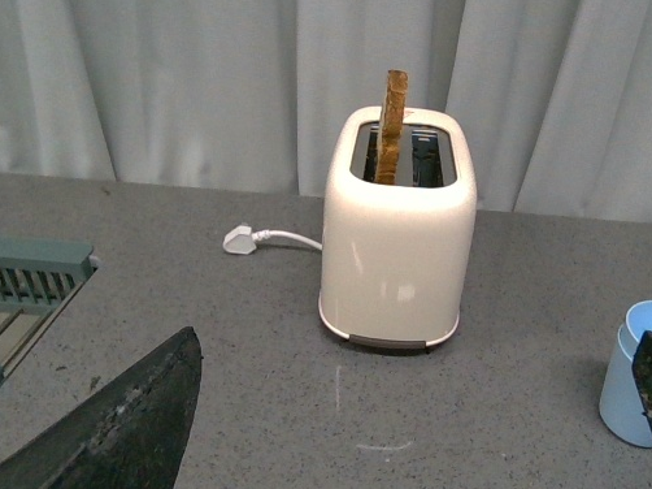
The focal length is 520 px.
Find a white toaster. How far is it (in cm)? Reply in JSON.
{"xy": [396, 241], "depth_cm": 41.4}
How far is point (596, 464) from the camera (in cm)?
39.9
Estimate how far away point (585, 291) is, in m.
0.588
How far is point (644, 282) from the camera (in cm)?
61.0
